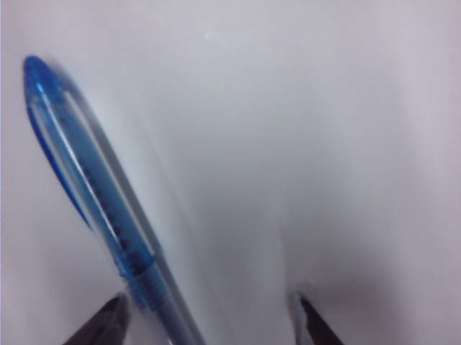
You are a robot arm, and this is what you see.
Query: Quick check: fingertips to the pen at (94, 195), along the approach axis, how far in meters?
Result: 0.020
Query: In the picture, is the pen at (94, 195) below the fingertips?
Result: no
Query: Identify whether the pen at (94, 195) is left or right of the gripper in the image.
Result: left
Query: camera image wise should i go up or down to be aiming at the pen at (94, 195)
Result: up
